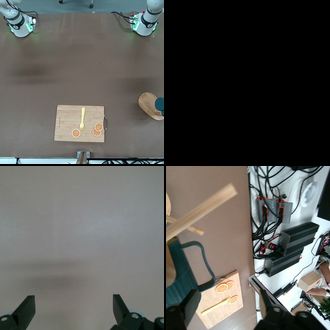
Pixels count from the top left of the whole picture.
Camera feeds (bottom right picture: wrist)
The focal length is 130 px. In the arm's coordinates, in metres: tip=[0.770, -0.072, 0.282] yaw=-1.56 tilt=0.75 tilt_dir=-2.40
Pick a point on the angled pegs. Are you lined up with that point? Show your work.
Angled pegs: at (198, 212)
Where the gripper would land, going straight down: (177, 221)
Gap right in the picture ~ -0.013 m (measured in the arm's xy plane; from this camera angle, the point appears right of the landing spot)
Gap up in the picture ~ 0.108 m
Picture right, in the arm's axes = (cos(yaw), sin(yaw)) = (cos(-1.56), sin(-1.56)) = (0.011, -1.000)
Picture up, in the arm's axes = (-sin(yaw), cos(yaw)) = (1.000, 0.011)
Move = gap right * picture right + gap up * picture up = -0.013 * (0.011, -1.000) + 0.108 * (1.000, 0.011) = (0.108, 0.014) m
Goal = tip + move = (0.770, -0.072) + (0.108, 0.014) = (0.878, -0.058) m
Distance to move = sqrt(0.108**2 + 0.014**2) = 0.109 m
Lined up (within 0.02 m)? 0.109 >= 0.02, so no
